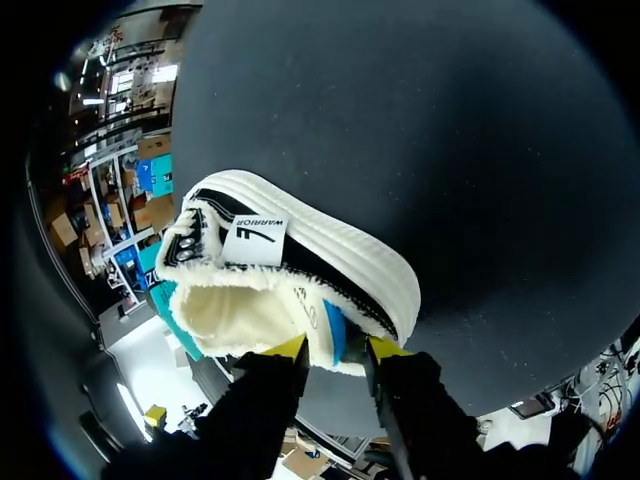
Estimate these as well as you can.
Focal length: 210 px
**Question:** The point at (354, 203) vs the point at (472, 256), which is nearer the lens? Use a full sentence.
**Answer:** Comparing how far the point at (354, 203) and the point at (472, 256) are from the camera, the nearer is the point at (472, 256).

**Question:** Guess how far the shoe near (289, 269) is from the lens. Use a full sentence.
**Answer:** Along the camera's viewing axis, the shoe near (289, 269) is 0.098 m out.

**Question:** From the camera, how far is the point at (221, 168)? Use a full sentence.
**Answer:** The distance between the lens and the point at (221, 168) is 0.197 m.

